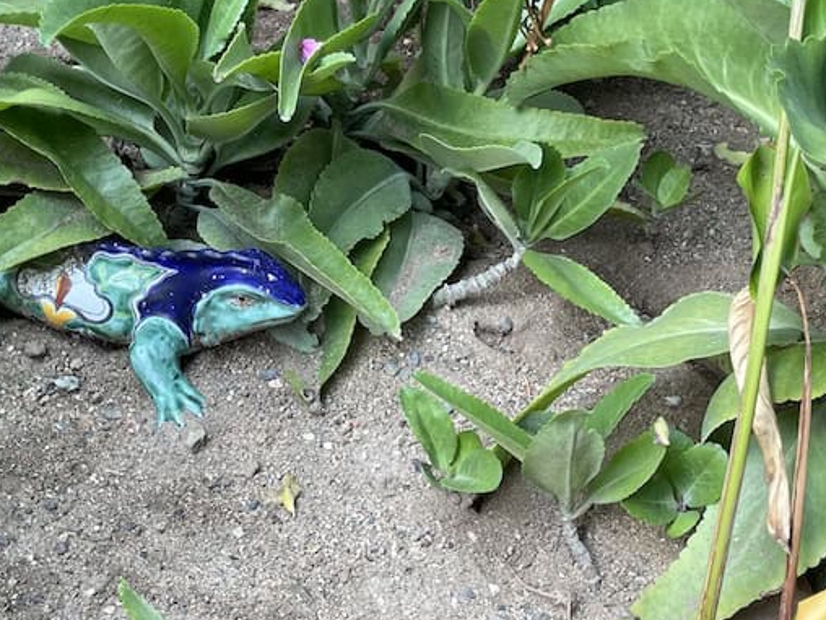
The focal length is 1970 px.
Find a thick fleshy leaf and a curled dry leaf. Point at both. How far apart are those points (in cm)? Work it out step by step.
Thick fleshy leaf: pixel (662, 49), depth ≈ 144.1 cm
Curled dry leaf: pixel (761, 420), depth ≈ 118.8 cm
Difference in the image plane ≈ 23.7 cm
Depth difference = 144.1 - 118.8 = 25.3 cm
Total distance = √(difference in the image plane² + depth difference²) = √(23.7² + 25.3²) = 34.7 cm
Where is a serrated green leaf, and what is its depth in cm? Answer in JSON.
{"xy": [304, 249], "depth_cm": 154.8}
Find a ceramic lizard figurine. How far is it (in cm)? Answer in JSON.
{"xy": [85, 290], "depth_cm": 157.1}
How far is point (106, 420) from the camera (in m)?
1.538
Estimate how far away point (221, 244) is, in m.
1.600
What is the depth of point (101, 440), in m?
1.521
